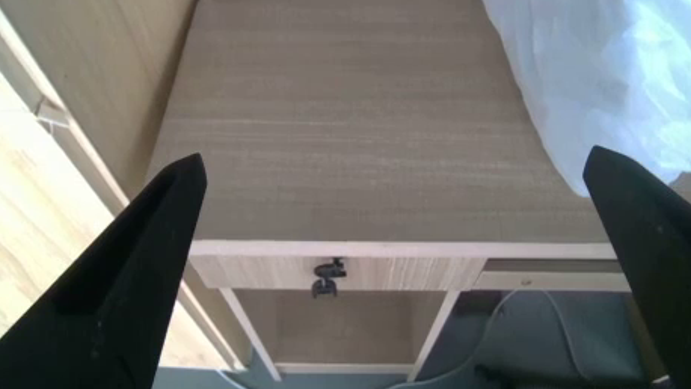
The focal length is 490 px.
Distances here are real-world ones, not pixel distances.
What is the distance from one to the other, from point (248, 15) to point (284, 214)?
0.890 ft

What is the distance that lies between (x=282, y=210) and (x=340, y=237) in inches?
2.22

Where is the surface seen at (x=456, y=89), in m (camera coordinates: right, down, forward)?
(0.114, -0.107, 0.512)

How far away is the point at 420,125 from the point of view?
484mm

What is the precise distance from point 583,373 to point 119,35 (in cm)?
105.1

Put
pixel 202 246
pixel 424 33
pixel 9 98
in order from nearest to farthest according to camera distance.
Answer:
pixel 9 98, pixel 202 246, pixel 424 33

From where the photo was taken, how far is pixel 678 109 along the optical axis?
0.341 metres

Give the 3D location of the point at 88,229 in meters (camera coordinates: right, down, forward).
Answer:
(-0.255, 0.036, 0.491)

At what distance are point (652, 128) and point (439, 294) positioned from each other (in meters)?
0.381

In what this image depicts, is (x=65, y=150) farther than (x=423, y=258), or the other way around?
(x=423, y=258)

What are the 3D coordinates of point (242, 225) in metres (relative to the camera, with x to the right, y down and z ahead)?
(-0.088, 0.027, 0.422)

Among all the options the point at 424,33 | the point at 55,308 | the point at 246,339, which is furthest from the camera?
the point at 246,339

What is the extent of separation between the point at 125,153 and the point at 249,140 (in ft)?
0.376

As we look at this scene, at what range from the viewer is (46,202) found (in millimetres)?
450

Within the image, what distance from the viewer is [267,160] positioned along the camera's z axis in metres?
0.459

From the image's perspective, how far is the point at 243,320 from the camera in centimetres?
69.6

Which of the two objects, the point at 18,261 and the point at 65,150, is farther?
the point at 18,261

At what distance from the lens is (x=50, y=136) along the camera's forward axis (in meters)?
0.367

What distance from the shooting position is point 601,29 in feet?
1.149

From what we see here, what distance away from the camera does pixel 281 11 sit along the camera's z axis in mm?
576

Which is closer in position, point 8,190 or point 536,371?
point 8,190

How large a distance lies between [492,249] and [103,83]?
0.354 meters

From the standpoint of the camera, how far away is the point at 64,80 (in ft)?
1.190
